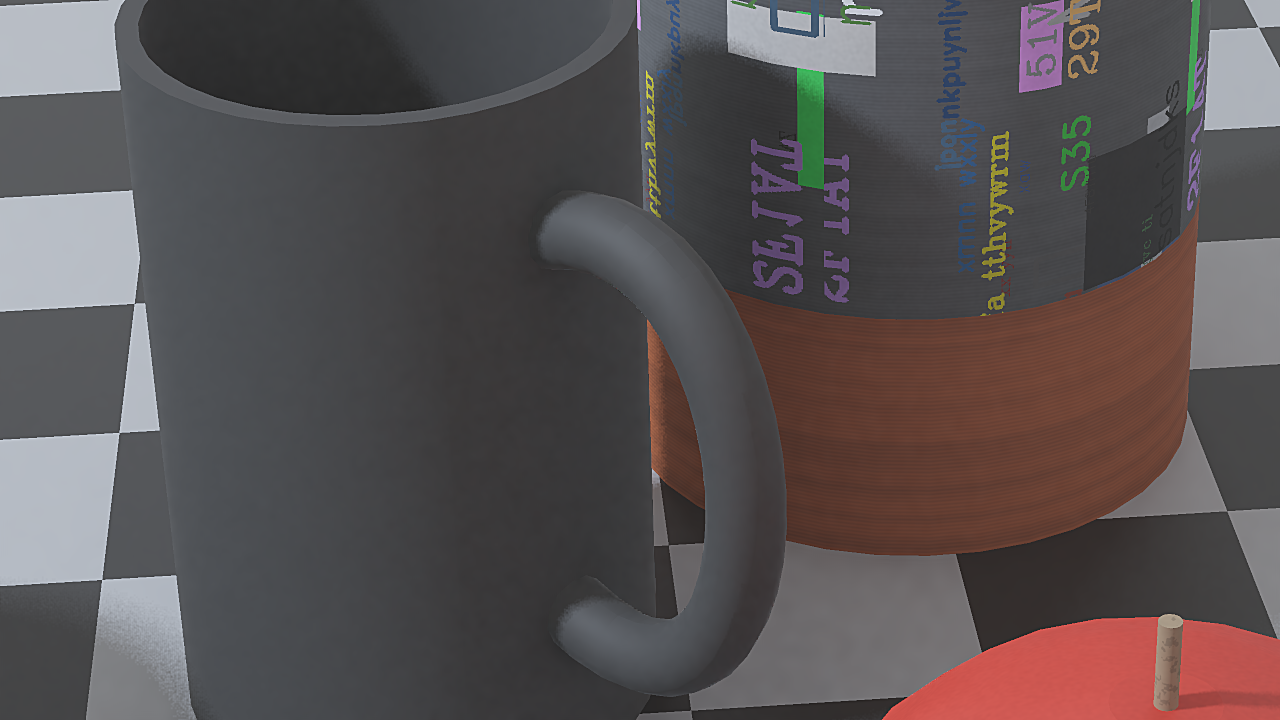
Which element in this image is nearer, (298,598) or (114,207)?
(298,598)

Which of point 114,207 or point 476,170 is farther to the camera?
point 114,207

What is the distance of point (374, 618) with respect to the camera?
452 millimetres

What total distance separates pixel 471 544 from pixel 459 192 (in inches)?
1.98

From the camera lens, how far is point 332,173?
42.0 centimetres

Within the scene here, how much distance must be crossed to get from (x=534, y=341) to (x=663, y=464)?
100 millimetres

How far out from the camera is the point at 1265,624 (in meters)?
0.50

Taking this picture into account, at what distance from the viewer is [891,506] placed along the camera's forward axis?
51.3 cm

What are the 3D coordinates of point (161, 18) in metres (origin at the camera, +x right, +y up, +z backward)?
(-0.062, 0.044, -0.455)

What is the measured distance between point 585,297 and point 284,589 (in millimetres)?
55

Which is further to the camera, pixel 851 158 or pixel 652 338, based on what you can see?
pixel 652 338

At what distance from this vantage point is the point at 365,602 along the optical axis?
0.45 meters

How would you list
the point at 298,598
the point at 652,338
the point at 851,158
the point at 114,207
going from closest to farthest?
the point at 298,598 < the point at 851,158 < the point at 652,338 < the point at 114,207

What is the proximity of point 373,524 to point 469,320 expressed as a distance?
0.03 meters

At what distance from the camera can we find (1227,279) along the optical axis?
0.59m

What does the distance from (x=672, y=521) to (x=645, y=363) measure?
65 mm

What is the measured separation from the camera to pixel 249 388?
44.0cm

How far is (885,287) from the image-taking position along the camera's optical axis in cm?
49.4

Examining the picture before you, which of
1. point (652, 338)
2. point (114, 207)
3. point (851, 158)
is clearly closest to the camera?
point (851, 158)

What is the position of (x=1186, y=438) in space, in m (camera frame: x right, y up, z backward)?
(0.084, -0.012, -0.543)

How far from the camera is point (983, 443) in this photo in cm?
50.8

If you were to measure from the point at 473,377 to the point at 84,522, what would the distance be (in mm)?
116

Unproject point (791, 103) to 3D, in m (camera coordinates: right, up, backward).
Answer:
(0.021, 0.035, -0.484)
